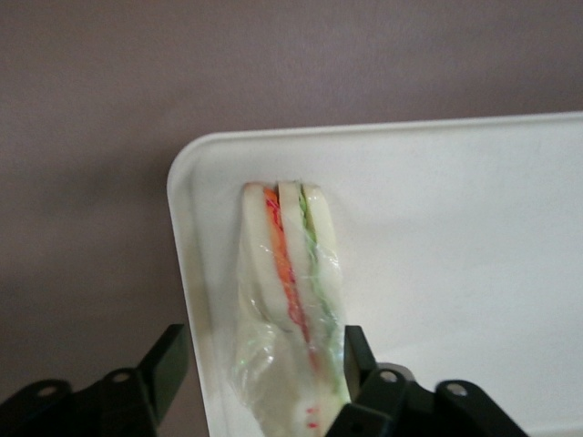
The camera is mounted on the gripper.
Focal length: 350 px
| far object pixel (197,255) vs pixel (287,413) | pixel (197,255) |
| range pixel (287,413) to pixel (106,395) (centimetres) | 11.3 |
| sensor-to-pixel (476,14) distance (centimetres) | 20.0 |
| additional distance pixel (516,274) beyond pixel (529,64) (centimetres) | 4.1 |
